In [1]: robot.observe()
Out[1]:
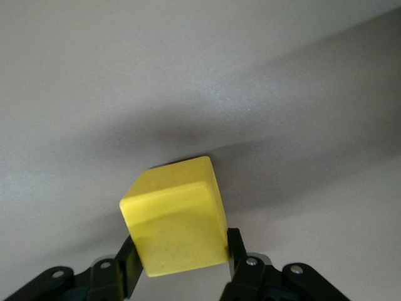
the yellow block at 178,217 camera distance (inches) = 5.2
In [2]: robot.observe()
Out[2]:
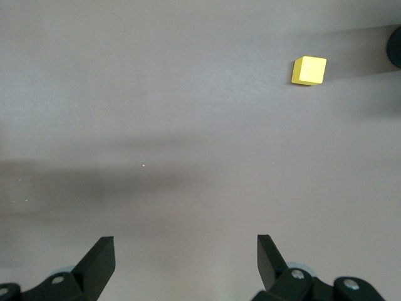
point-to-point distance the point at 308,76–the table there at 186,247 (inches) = 19.3
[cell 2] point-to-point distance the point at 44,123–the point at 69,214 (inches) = 9.2
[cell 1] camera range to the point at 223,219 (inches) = 6.2
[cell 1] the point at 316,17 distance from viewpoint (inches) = 6.8
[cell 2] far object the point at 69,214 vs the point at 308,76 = point at 69,214
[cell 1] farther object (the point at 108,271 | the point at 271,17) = point at 271,17
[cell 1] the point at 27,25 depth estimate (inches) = 7.0
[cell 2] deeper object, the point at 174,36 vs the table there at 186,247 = table there at 186,247
